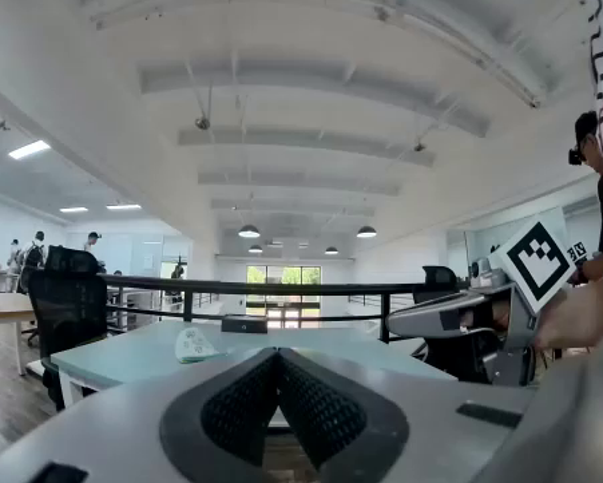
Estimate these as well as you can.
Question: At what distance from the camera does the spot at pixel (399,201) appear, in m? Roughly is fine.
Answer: 5.8

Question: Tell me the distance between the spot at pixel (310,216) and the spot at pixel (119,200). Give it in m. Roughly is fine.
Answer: 5.7

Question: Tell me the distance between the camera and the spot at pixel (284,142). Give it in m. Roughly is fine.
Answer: 3.9

